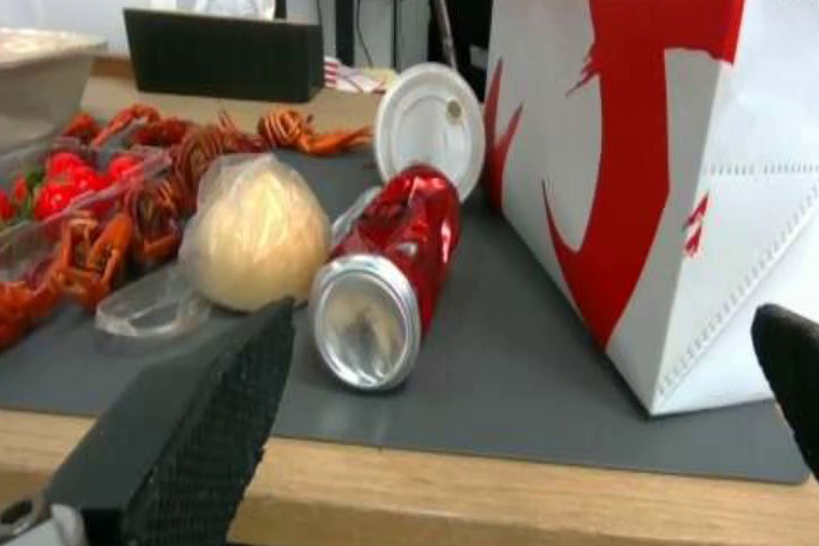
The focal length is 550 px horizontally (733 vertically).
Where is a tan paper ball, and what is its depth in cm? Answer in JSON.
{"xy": [254, 233], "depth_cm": 31.8}
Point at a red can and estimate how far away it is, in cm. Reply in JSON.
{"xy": [391, 272], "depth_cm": 26.2}
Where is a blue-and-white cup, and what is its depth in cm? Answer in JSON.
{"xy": [428, 127], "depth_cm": 44.4}
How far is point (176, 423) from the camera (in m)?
0.083
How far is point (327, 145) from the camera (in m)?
0.569
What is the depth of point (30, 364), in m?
0.280
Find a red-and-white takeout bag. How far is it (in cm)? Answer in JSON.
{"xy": [747, 109], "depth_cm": 23.5}
